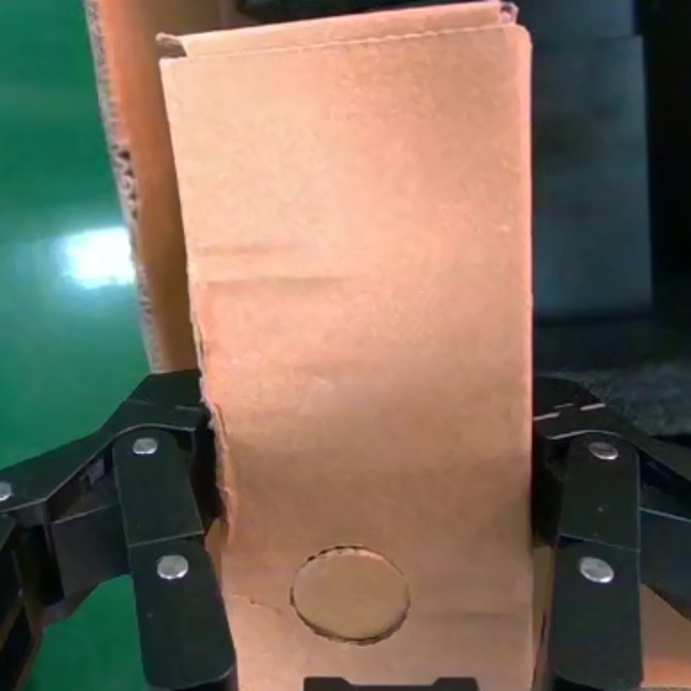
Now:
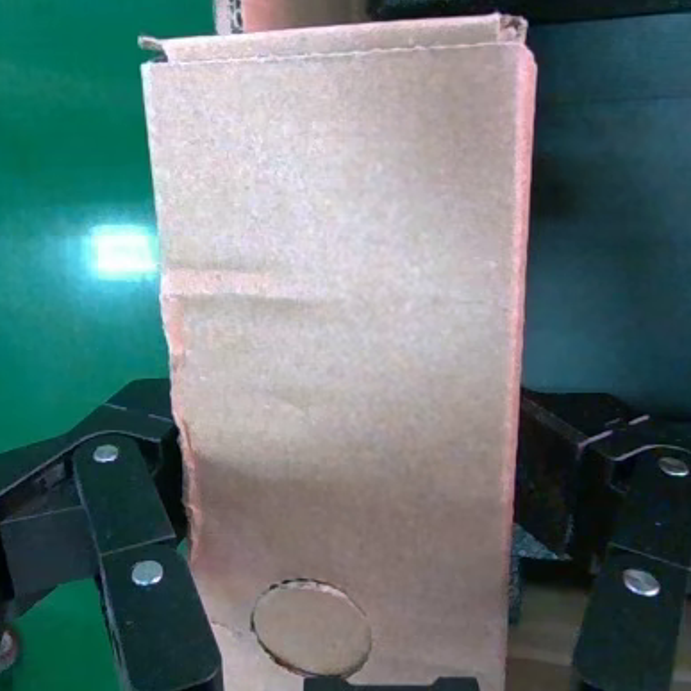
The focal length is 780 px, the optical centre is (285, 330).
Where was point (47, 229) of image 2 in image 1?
[18, 235]
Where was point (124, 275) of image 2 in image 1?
[93, 272]
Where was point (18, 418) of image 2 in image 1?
[9, 415]
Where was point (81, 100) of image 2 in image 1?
[37, 109]
